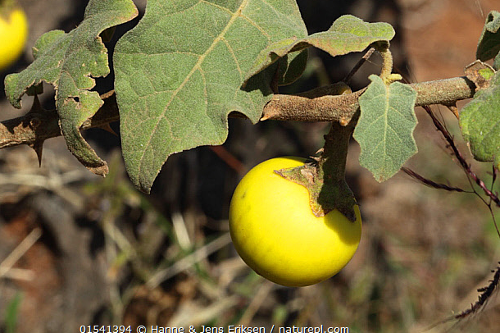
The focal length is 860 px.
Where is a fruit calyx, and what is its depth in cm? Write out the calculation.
Position in the image: (327, 175)
Endpoints: (324, 216), (332, 123)
Size in the image = √((332 − 324)² + (216 − 123)²) = 93 px
True size ≈ 2.1 cm
Depth = focal length × true size / size in the image = 860 × 2.1 / 93 = 19.4 cm
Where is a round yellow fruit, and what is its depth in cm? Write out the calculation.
Position in the image: (288, 229)
Endpoints: (237, 186), (338, 270)
Size in the image = √((338 − 237)² + (270 − 186)²) = 131 px
True size ≈ 2.9 cm
Depth = focal length × true size / size in the image = 860 × 2.9 / 131 = 19.0 cm
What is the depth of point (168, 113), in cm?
17.9
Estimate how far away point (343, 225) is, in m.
0.20
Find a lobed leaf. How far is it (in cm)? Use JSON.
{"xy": [197, 57], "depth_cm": 18.3}
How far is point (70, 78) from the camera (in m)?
0.18
